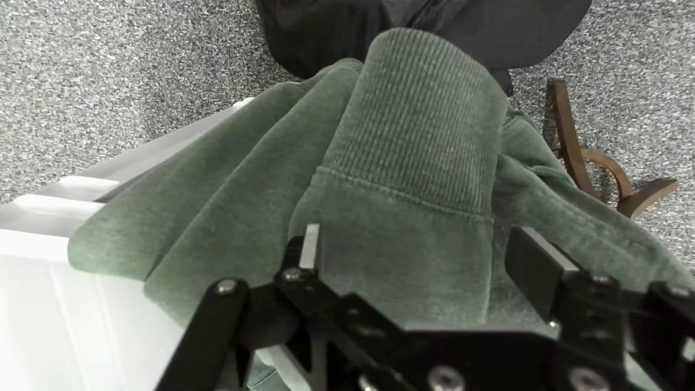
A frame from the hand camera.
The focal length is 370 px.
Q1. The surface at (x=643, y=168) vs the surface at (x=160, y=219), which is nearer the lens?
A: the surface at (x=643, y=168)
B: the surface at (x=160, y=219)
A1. B

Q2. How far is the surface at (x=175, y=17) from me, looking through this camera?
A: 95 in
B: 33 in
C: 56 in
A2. B

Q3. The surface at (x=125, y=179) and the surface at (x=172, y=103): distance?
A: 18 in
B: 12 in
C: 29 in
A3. C

